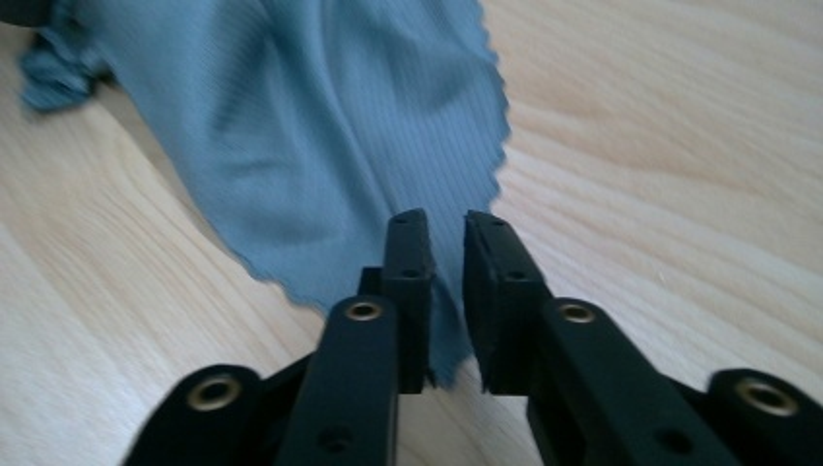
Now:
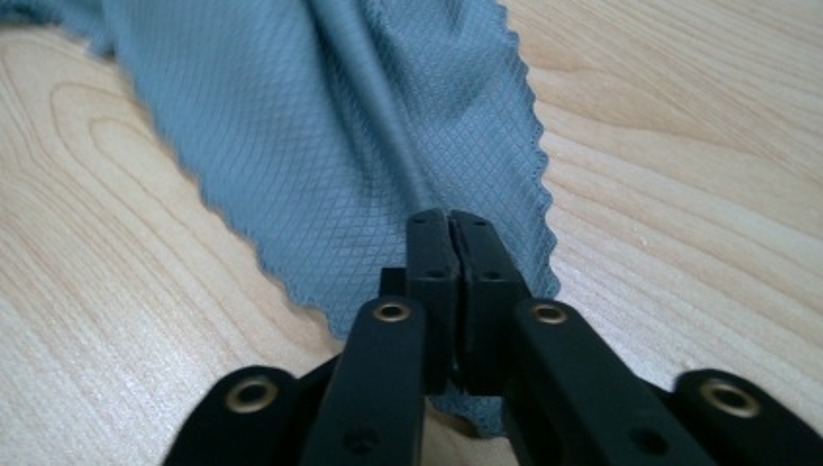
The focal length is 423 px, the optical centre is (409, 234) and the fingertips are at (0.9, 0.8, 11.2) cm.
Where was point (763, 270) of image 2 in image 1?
[774, 306]
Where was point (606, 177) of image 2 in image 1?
[625, 216]
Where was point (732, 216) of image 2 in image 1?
[744, 254]
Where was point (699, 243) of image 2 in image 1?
[714, 279]
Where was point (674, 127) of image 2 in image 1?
[688, 169]
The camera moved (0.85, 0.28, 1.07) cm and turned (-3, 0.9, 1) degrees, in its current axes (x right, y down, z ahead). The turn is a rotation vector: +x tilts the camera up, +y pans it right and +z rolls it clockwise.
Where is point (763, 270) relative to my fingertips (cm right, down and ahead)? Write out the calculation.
In image 1: (774, 306)
Lens distortion: small
With the camera's turn undone = (774, 306) rotated by (3, -0.9, -1) degrees = (761, 276)
Parallax in y = 276 − 270 = 6 px, too small to triangulate
Estimated depth ≈ 11.9 cm
Right of the camera = (x − centre x) × depth / focal length = (763 − 409) × 11.9 / 423 = 10.0 cm
Down from the camera = (y − centre y) × depth / focal length = (270 − 234) × 11.9 / 423 = 1.0 cm
From the fingertips = (right, down, depth) − fingertips = (10.0, 1.0, 11.9) − (0.9, 0.8, 11.2) = (9.1, 0.2, 0.7) cm
Between the fingers? no
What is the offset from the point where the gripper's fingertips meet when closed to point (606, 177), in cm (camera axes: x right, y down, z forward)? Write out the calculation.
In image 1: (625, 216)
Lens distortion: small
With the camera's turn undone = (625, 216) rotated by (3, -0.9, -1) degrees = (617, 190)
Parallax in y = 190 − 177 = 13 px
Pixels from centre = 190 − 234 = -44 px
Depth = (focal length × move down − pixels from centre × move ahead) / parallax = (423 × 0.28 − (-44) × 1.07) / 13 = (118.44 − (-47.08)) / 13 = 165.52 / 13 = 12.7 cm
Right of the camera = (x − centre x) × depth / focal length = (606 − 409) × 12.7 / 423 = 5.9 cm
Down from the camera = (y − centre y) × depth / focal length = (177 − 234) × 12.7 / 423 = -1.7 cm
From the fingertips = (right, down, depth) − fingertips = (5.9, -1.7, 12.7) − (0.9, 0.8, 11.2) = (5.0, -2.5, 1.5) cm
Between the fingers? no
